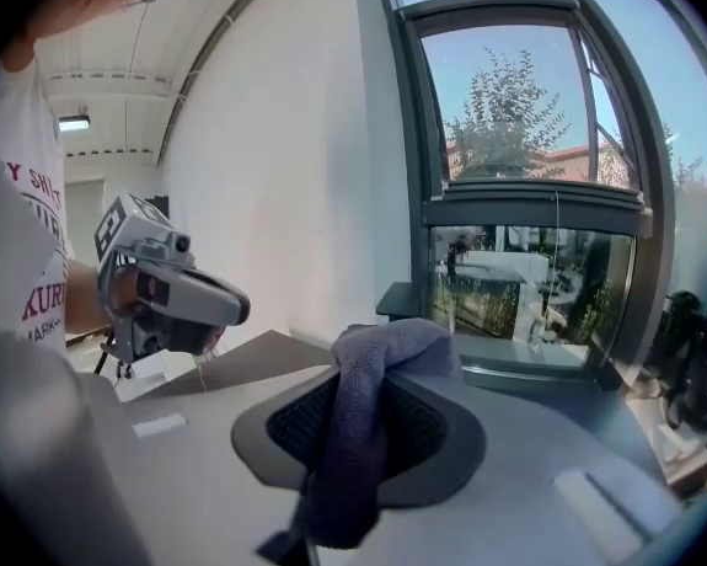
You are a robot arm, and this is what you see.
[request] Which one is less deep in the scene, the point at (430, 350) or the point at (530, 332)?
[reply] The point at (430, 350).
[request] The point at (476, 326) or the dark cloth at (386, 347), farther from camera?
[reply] The more distant is the point at (476, 326).
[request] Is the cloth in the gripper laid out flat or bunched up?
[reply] The cloth is bunched up and hanging down.
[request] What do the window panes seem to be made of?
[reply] The window panes seem to be made of clear glass.
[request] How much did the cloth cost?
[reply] Can't tell from the photo.
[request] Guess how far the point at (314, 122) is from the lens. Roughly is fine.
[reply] It's about 13 inches away.
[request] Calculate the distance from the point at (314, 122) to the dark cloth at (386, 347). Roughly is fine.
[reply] Estimated: 18 inches.
